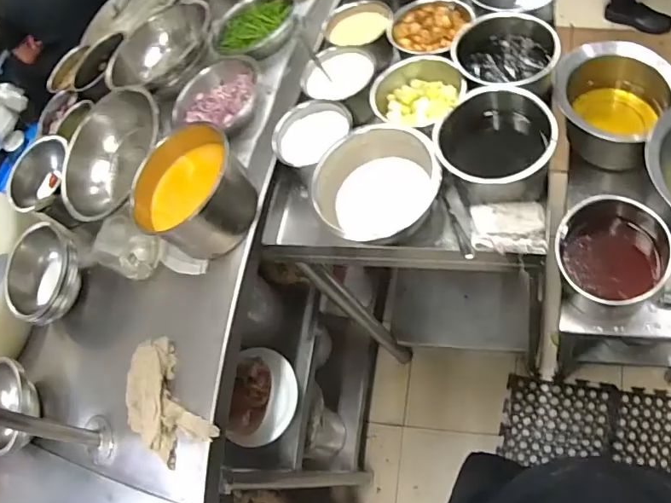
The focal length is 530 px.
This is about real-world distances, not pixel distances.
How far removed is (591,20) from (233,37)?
1.543 meters

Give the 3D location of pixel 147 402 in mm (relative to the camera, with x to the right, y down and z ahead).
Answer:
(-278, 199, 688)

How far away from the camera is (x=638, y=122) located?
95.4 centimetres

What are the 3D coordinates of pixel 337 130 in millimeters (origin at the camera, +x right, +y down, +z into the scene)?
(-3, -192, 832)

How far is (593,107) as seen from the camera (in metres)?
0.969

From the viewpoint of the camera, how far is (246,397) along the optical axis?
3.117 feet

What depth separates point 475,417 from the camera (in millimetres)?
1301

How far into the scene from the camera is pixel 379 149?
70.5 cm

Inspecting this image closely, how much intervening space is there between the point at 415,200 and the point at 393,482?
96.9 cm

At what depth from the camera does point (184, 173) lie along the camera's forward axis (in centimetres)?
81.0

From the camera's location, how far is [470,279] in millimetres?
1257

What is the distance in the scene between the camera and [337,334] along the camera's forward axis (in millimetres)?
1383

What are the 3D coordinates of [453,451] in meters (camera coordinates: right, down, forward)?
(0.294, 0.530, 1.298)

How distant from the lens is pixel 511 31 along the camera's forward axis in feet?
2.374
